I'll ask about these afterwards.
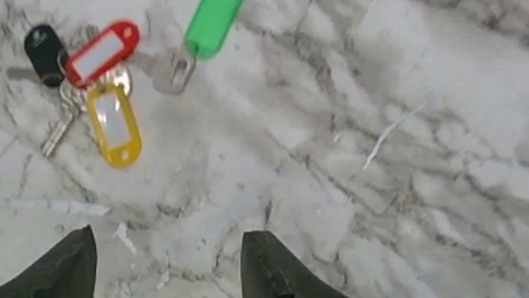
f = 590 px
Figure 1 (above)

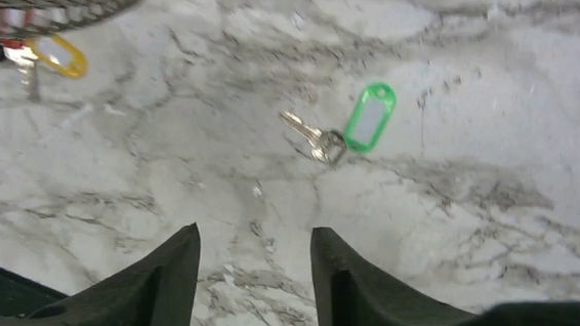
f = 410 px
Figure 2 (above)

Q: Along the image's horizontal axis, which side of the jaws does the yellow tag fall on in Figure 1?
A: left
